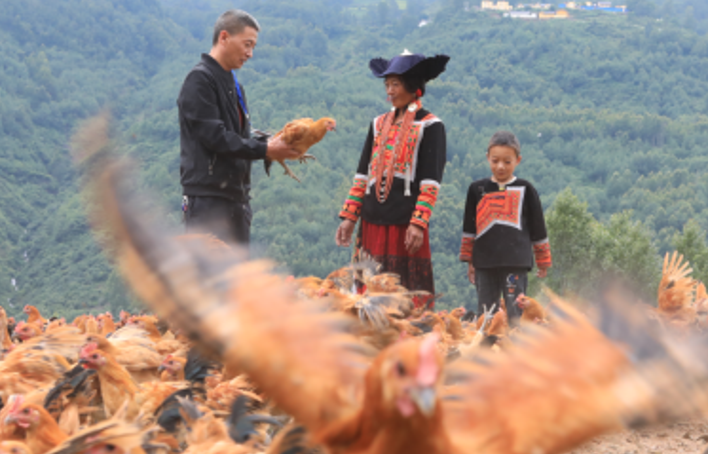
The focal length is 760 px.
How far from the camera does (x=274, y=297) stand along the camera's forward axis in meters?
2.65

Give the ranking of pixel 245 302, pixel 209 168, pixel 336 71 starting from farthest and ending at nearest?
pixel 336 71 → pixel 209 168 → pixel 245 302

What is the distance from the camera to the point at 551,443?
223cm

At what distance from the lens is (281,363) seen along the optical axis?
237 centimetres

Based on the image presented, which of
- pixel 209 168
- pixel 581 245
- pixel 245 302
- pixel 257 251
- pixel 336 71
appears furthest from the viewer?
pixel 336 71

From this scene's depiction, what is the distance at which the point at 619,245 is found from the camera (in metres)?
31.5

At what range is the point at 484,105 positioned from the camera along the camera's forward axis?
7421 cm

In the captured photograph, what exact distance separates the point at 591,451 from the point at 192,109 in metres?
4.94

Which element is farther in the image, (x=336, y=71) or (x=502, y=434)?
(x=336, y=71)

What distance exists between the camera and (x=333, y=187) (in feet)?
105

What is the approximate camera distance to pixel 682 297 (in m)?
9.30

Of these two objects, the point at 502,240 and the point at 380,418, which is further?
the point at 502,240

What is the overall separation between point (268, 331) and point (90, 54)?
80.5 metres

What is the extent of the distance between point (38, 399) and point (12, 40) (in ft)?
267

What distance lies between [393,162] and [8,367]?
3.82 metres

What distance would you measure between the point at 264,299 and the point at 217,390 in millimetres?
2722

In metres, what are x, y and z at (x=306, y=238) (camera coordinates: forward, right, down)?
(20.40, -1.26, 0.32)

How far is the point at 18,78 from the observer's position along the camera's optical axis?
67.8 metres

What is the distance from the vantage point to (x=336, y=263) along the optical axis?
22220 mm

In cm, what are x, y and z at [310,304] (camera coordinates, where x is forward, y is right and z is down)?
(279, -16, 29)

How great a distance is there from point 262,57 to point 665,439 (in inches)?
3024

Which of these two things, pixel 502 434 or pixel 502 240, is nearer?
pixel 502 434

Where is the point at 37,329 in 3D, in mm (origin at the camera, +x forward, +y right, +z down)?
(7802, -3224, 1053)
